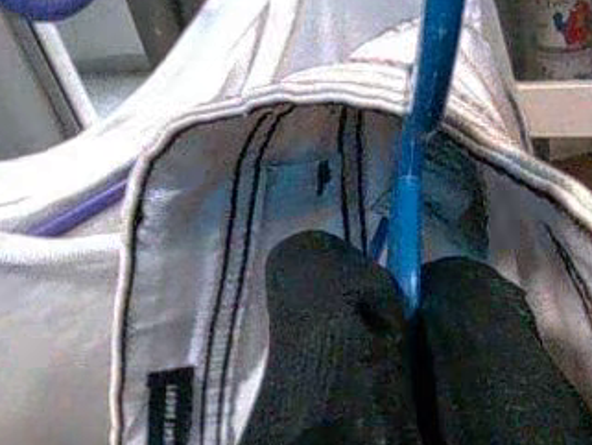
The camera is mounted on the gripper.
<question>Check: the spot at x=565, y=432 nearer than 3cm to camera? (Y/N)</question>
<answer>N</answer>
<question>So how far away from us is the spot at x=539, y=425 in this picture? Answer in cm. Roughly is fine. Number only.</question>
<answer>6</answer>
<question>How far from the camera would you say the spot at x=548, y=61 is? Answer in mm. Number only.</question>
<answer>765</answer>
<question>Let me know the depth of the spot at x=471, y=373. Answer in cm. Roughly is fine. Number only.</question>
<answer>7</answer>
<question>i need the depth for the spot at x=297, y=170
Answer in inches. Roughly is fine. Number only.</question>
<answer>5</answer>
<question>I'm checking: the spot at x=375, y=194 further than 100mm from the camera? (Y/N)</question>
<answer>Y</answer>
